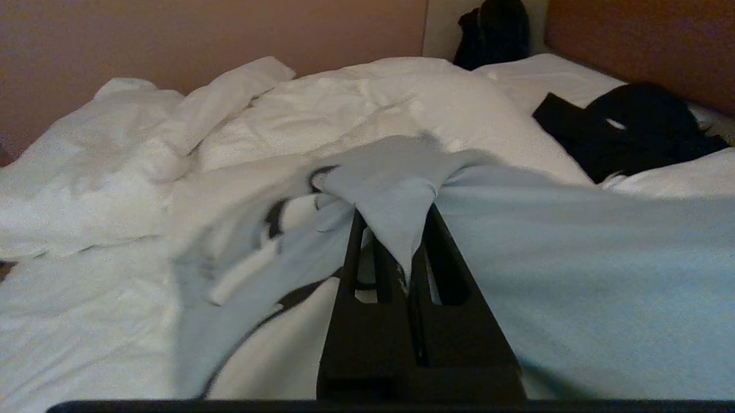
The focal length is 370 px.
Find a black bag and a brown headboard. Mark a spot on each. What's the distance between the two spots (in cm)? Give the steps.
Black bag: pixel (494, 43), depth ~ 173.2 cm
Brown headboard: pixel (657, 41), depth ~ 119.8 cm
Difference in the image plane ~ 41.7 cm
Depth difference = 173.2 - 119.8 = 53.4 cm
Total distance = sqrt(difference in the image plane**2 + depth difference**2) = sqrt(41.7**2 + 53.4**2) = 67.8 cm
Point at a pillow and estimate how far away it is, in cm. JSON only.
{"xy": [85, 187], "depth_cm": 88.1}
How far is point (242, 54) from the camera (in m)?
1.930
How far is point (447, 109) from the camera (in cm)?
104.0
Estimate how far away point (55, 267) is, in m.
0.936
